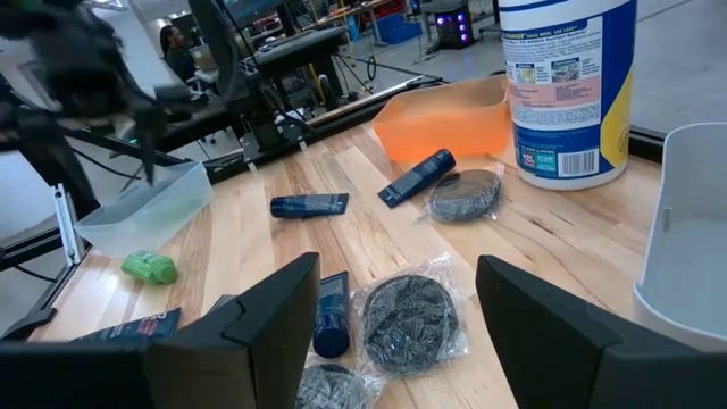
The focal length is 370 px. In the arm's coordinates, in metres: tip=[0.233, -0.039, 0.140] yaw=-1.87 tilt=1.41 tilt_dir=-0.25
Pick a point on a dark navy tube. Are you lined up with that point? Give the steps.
Dark navy tube: at (425, 174)
Going straight down, the gripper lands: below the picture
Offset right in the picture ~ 0.026 m
Offset up in the picture ~ 0.333 m
Picture right, in the arm's axes = (cos(yaw), sin(yaw)) = (cos(-1.87), sin(-1.87)) = (-0.295, -0.956)
Picture up, in the arm's axes = (-sin(yaw), cos(yaw)) = (0.956, -0.295)
Move = offset right * picture right + offset up * picture up = 0.026 * (-0.295, -0.956) + 0.333 * (0.956, -0.295) = (0.311, -0.123) m
Goal = tip + move = (0.233, -0.039) + (0.311, -0.123) = (0.544, -0.162) m
Length of the move = sqrt(0.311**2 + (-0.123)**2) = 0.334 m
Lined up (within 0.02 m)? 0.334 >= 0.02, so no
